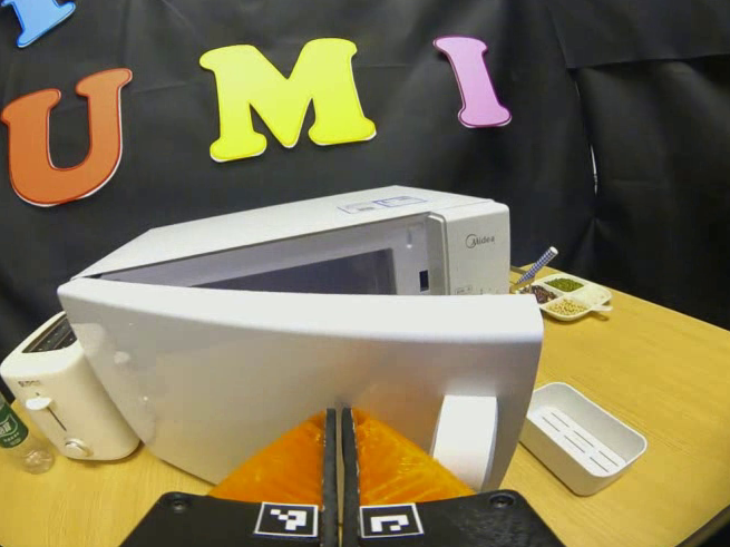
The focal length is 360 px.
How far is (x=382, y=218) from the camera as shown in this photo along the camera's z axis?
29.3cm

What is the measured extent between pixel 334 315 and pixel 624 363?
1.454ft

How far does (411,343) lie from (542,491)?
25.9cm

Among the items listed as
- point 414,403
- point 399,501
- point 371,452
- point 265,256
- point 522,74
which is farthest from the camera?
point 522,74

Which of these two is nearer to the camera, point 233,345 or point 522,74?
point 233,345

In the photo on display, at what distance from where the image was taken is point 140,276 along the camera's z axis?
241mm

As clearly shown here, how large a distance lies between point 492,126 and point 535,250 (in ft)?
1.254

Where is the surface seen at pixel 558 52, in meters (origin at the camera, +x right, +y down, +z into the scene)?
(0.599, -0.734, 0.750)

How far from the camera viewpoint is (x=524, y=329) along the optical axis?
11.4cm

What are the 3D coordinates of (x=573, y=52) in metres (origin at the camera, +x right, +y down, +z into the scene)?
(0.642, -0.731, 0.727)

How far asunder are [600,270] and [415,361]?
3.460ft

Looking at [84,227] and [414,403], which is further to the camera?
[84,227]

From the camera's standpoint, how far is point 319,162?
2.257 ft

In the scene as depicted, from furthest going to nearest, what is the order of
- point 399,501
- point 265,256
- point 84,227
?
point 84,227 > point 265,256 > point 399,501

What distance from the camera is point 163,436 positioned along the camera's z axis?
23.2 centimetres

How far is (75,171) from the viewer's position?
0.481 meters

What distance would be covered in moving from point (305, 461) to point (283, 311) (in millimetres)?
69

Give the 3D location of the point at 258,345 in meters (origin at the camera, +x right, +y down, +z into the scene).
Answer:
(-0.045, 0.036, 0.144)

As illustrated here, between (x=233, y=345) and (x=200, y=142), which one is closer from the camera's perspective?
(x=233, y=345)

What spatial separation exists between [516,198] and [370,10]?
0.650 metres

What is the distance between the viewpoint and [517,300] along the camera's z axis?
0.428ft

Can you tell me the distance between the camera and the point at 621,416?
0.285 metres

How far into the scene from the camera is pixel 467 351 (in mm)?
120
